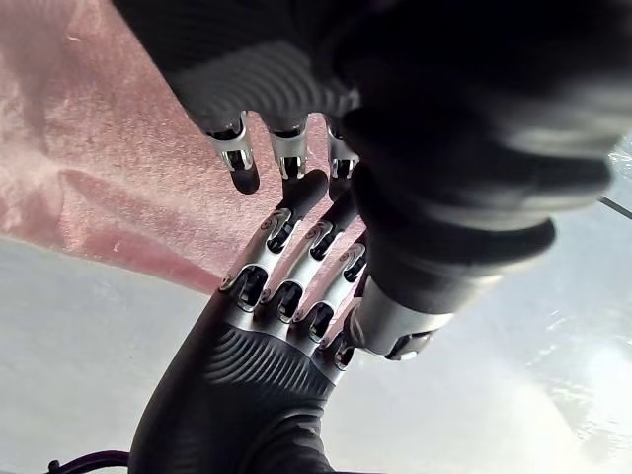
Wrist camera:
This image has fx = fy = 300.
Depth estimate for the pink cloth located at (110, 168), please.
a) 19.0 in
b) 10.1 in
b)
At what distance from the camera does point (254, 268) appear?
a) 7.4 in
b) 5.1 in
b)
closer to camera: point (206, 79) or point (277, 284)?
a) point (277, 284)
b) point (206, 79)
b)
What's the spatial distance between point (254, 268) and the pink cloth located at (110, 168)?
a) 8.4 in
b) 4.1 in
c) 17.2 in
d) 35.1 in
a)
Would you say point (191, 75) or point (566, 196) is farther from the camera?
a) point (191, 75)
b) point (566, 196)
a)
